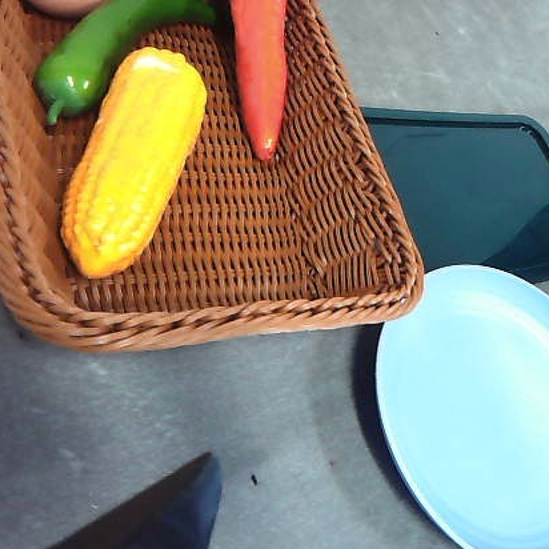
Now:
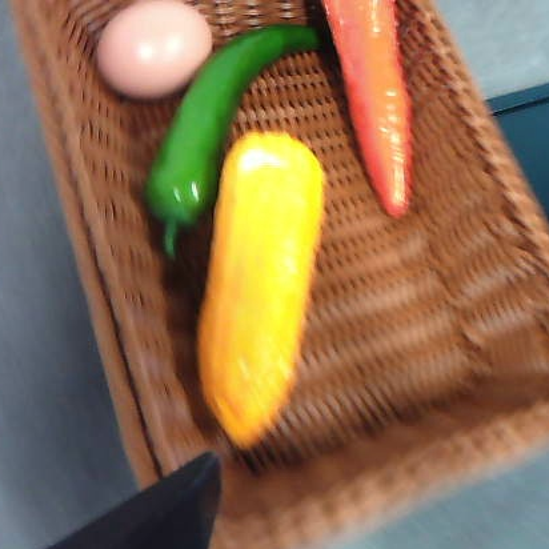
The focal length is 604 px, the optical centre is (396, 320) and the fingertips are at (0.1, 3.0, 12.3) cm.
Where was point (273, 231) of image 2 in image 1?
[158, 117]
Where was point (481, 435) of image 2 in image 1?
[317, 305]
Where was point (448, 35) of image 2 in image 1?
[328, 31]
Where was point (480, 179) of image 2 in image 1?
[341, 137]
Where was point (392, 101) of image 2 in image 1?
[274, 66]
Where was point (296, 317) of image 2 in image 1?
[166, 187]
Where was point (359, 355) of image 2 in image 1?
[215, 256]
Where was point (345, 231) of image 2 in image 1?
[218, 162]
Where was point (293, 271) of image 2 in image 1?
[171, 148]
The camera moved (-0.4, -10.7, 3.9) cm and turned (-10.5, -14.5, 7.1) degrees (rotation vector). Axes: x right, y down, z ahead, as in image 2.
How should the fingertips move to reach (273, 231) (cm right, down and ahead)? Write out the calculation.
In image 1: (158, 117)
Lens distortion: small
With the camera's turn undone = (158, 117) rotated by (10.5, 14.5, -7.1) degrees = (281, 27)
Disparity in y = 27 − 231 = -204 px
Pixels from centre = 27 − 320 = -293 px
Depth = (focal length × move down − pixels from centre × move ahead) / disparity = (604 × (-10.7) − (-293) × 3.9) / (-204) = (-6462.8 − (-1142.7)) / (-204) = -5320.1 / (-204) = 26.1 cm
Right of the camera = (x − centre x) × depth / focal length = (273 − 396) × 26.1 / 604 = -5.3 cm
Down from the camera = (y − centre y) × depth / focal length = (231 − 320) × 26.1 / 604 = -3.8 cm
Offset = (right, down, depth) − fingertips = (-5.3, -3.8, 26.1) − (0.1, 3.0, 12.3) = (-5.4, -6.8, 13.8) cm
Between the fingers? no
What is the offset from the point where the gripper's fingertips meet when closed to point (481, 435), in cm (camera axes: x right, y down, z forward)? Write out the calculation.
In image 1: (317, 305)
Lens distortion: small
With the camera's turn undone = (317, 305) rotated by (10.5, 14.5, -7.1) degrees = (462, 193)
Disparity in y = 193 − 435 = -242 px
Pixels from centre = 193 − 320 = -127 px
Depth = (focal length × move down − pixels from centre × move ahead) / disparity = (604 × (-10.7) − (-127) × 3.9) / (-242) = (-6462.8 − (-495.3)) / (-242) = -5967.5 / (-242) = 24.7 cm
Right of the camera = (x − centre x) × depth / focal length = (481 − 396) × 24.7 / 604 = 3.5 cm
Down from the camera = (y − centre y) × depth / focal length = (435 − 320) × 24.7 / 604 = 4.7 cm
Offset = (right, down, depth) − fingertips = (3.5, 4.7, 24.7) − (0.1, 3.0, 12.3) = (3.4, 1.7, 12.4) cm
Between the fingers? no
